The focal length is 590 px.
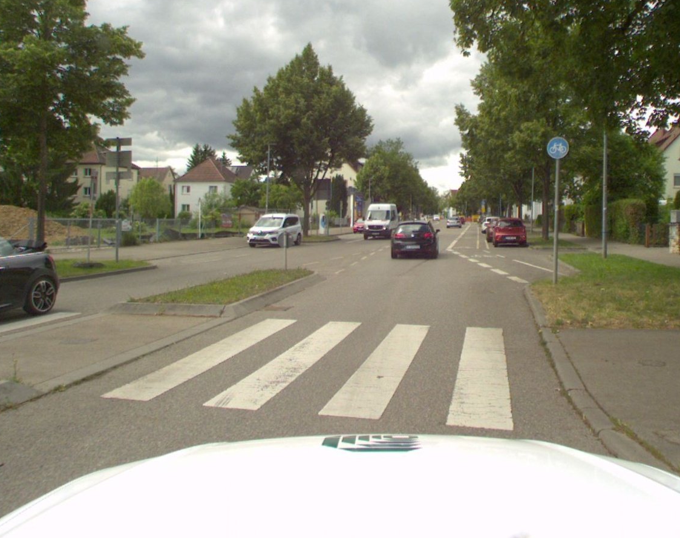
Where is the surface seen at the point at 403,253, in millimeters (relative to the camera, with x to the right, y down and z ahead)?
(2324, -594, 21313)

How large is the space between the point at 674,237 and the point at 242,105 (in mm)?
27586

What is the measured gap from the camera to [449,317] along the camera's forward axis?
8.92 m

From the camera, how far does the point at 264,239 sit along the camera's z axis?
30.7 meters

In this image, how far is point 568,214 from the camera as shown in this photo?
149ft

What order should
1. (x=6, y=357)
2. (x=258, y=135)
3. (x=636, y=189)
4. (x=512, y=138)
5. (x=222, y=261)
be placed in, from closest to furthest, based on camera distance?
1. (x=6, y=357)
2. (x=222, y=261)
3. (x=512, y=138)
4. (x=636, y=189)
5. (x=258, y=135)

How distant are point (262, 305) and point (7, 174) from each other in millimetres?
79514

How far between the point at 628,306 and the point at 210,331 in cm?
610

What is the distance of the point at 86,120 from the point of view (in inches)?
689

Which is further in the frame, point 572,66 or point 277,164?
point 277,164

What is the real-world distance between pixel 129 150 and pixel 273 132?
17.6 metres

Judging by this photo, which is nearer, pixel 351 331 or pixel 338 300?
pixel 351 331

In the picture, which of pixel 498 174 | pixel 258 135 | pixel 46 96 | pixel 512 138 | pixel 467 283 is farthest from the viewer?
pixel 498 174

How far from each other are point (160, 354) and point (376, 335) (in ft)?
8.63

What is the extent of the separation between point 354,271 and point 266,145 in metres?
22.5

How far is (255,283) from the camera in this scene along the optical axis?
12.2 meters

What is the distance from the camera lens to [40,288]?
9916 mm

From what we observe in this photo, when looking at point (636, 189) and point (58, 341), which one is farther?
point (636, 189)

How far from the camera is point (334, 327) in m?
8.27

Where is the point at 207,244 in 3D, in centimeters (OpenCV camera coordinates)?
(-709, -137, 3186)

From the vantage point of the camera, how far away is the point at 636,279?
11.6 metres

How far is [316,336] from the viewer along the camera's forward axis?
765 centimetres

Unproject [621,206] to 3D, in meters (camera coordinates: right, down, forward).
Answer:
(13.86, -3.06, 28.15)
